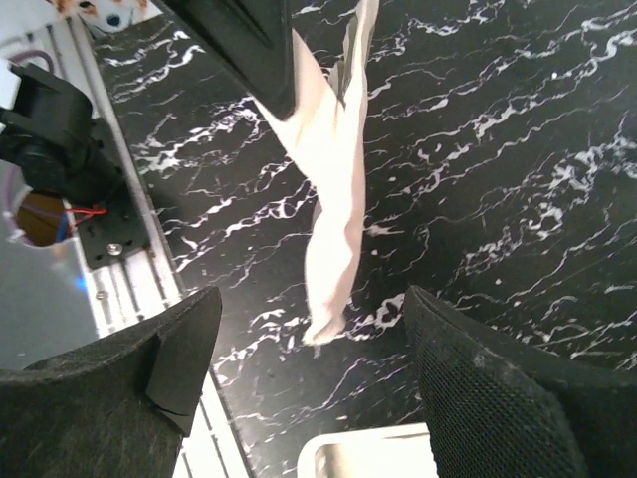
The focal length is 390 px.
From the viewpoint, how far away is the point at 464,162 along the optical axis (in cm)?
44.3

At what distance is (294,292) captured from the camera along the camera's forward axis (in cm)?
40.1

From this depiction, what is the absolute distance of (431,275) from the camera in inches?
15.64

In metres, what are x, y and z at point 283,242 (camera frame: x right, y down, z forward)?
(-0.039, -0.001, 0.422)

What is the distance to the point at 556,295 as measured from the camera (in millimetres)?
381

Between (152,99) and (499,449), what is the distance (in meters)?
0.56

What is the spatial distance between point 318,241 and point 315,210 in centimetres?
22.2

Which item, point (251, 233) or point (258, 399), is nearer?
point (258, 399)

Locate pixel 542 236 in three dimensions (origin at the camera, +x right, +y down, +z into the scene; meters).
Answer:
(0.233, -0.007, 0.404)

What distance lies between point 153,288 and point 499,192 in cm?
38.7

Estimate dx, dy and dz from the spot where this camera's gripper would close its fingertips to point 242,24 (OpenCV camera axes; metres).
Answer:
(-0.034, -0.123, 0.033)

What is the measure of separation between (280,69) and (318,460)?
0.26m

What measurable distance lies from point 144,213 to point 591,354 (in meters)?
0.48

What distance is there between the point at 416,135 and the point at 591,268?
0.760 ft

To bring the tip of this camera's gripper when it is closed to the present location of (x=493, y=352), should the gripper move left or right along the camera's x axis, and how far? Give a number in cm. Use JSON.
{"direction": "right", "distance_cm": 4.0}

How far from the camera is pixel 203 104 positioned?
50.1cm

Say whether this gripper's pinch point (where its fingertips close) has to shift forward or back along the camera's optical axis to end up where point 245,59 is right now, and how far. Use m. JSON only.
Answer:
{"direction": "forward", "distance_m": 0.041}

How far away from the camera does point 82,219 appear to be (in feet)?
1.44

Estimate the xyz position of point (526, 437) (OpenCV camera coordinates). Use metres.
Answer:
(0.035, 0.033, 0.065)

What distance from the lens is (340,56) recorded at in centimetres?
51.5

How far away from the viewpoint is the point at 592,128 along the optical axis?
0.45m

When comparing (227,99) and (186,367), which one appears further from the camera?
(227,99)

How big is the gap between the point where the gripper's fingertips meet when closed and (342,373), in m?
0.24

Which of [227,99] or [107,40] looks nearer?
[227,99]

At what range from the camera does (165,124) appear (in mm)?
493

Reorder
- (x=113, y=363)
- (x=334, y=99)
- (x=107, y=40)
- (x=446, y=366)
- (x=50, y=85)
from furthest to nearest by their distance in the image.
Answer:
(x=107, y=40) → (x=50, y=85) → (x=334, y=99) → (x=446, y=366) → (x=113, y=363)

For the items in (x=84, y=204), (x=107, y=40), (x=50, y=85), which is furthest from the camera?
(x=107, y=40)
